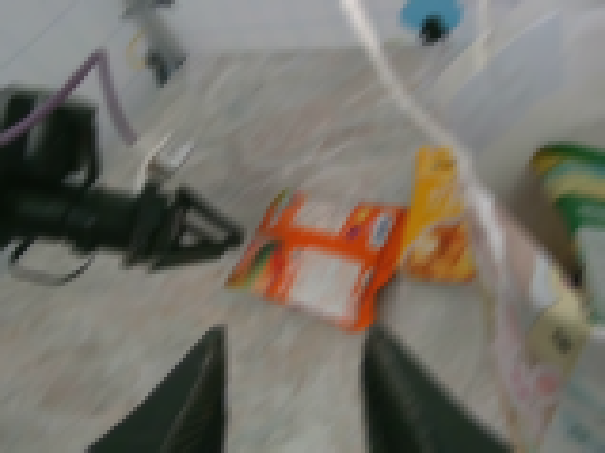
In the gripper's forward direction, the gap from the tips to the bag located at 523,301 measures 2.1 cm.
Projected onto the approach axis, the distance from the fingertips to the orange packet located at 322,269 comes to 27.0 cm.
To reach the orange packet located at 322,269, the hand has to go right.
